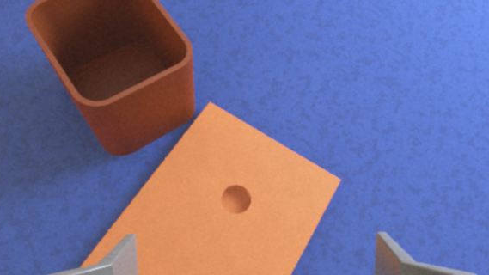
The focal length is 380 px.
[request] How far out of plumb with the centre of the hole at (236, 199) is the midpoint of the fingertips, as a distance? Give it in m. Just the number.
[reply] 0.04
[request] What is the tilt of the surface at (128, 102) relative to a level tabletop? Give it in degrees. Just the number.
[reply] 90
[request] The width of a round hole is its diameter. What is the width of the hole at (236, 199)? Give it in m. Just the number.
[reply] 0.02
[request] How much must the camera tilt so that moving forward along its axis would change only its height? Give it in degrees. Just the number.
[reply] 26
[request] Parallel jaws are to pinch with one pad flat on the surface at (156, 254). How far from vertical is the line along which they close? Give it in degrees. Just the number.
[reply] 0
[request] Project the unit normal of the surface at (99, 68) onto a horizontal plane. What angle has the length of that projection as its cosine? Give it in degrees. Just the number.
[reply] 90
